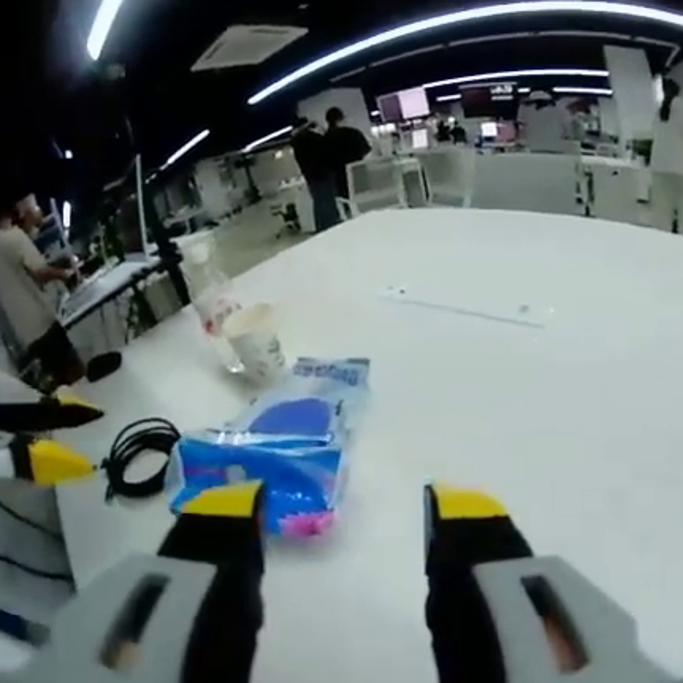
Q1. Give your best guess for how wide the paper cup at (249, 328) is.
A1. About 5.2 cm

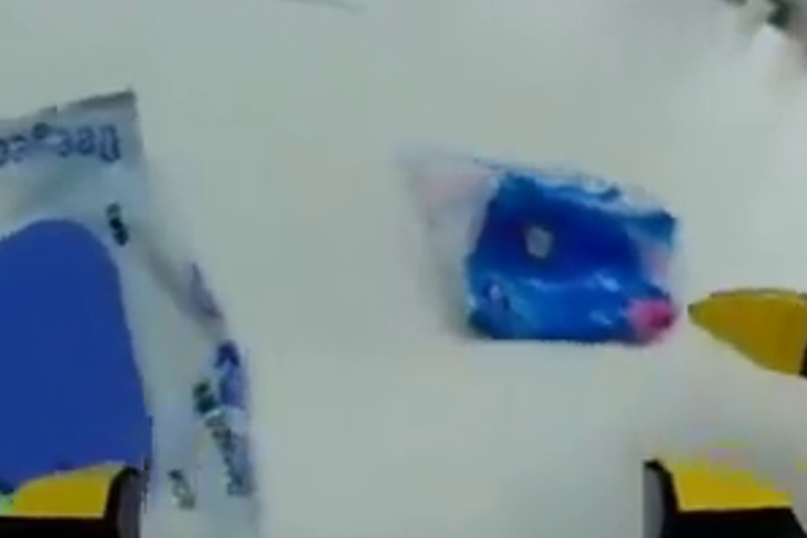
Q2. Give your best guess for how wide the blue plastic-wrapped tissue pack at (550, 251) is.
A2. About 8.0 cm

